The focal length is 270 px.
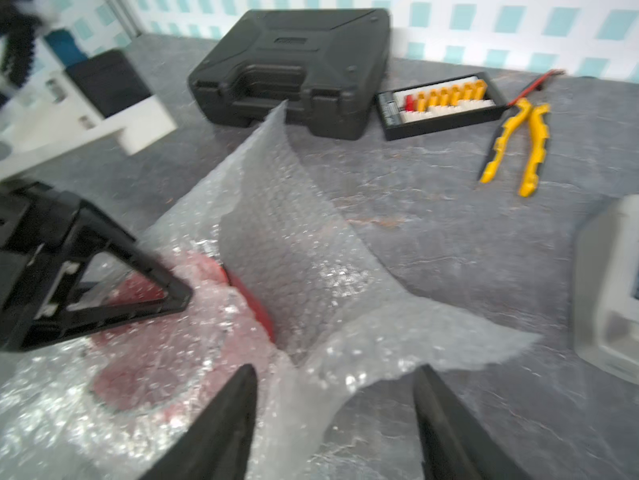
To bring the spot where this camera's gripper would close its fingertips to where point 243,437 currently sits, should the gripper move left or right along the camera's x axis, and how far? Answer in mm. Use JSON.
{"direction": "left", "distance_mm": 31}

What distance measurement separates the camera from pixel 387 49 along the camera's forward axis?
1.193ft

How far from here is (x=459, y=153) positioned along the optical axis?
1.001ft

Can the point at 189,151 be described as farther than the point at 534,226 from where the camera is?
Yes

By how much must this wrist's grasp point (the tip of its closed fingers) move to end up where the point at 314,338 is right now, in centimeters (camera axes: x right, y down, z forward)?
(-1.0, 3.0, 13.8)

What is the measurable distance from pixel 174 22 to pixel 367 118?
1.826ft

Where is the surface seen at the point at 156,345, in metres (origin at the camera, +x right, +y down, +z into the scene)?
(-0.097, 0.059, 0.169)

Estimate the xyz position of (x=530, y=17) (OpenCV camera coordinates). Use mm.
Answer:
(284, -277, 334)

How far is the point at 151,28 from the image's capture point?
650mm

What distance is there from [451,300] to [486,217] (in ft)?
0.310

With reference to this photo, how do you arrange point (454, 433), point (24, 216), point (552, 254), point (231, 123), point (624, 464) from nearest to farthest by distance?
point (454, 433), point (24, 216), point (624, 464), point (552, 254), point (231, 123)

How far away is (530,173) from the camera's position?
25.7 centimetres

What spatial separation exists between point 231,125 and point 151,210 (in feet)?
0.503

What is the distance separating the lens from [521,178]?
0.275 meters

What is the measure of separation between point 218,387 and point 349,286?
0.134 meters

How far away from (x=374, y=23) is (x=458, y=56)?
0.155 meters

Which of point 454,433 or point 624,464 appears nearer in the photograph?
point 454,433

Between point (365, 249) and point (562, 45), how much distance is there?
1.274ft

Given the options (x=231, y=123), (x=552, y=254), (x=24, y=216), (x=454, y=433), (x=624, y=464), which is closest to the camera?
(x=454, y=433)

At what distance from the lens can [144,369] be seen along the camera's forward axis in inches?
6.33

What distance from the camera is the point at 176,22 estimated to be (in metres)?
0.605

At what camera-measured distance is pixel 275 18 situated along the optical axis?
1.327ft

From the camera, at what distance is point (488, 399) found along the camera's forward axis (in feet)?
0.618

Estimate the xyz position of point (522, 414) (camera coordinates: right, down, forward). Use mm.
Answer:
(142, 113, 180)

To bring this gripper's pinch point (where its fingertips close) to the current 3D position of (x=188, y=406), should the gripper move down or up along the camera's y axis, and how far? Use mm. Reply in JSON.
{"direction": "down", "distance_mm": 32}

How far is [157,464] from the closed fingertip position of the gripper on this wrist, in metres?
0.054
